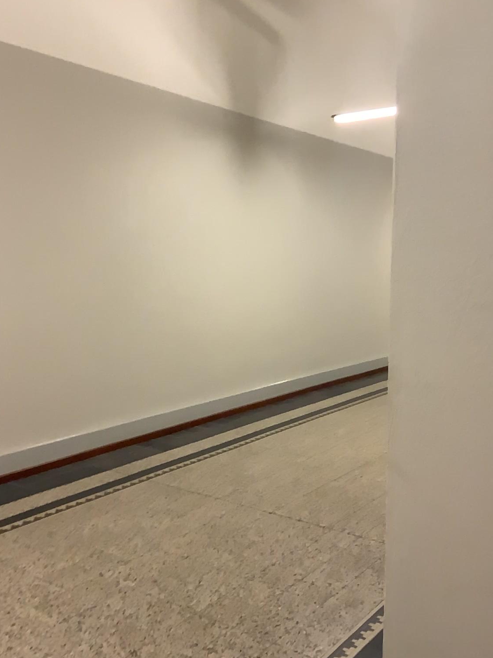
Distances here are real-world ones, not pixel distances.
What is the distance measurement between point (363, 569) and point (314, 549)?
0.31 meters

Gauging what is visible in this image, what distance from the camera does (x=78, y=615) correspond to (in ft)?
9.98

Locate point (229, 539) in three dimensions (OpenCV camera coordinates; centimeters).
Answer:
(-9, 114, 386)

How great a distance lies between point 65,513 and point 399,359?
3.17 meters

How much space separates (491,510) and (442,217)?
61 centimetres

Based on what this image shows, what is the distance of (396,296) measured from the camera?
1.55 m

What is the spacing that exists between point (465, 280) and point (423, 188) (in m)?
0.22

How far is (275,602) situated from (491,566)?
1.91 metres

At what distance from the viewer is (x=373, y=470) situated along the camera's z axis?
5.06 meters

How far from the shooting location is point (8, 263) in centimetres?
481

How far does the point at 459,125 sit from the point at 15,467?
4254 millimetres

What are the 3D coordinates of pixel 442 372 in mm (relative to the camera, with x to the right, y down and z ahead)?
(415, 91, 1497)

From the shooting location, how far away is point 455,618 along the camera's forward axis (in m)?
1.52

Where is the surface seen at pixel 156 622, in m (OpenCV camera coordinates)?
(-0.38, 1.23, 3.00)

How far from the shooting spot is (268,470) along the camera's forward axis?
506 cm

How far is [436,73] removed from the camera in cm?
145

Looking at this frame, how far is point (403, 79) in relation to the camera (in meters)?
1.51

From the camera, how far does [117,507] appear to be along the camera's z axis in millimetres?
4308
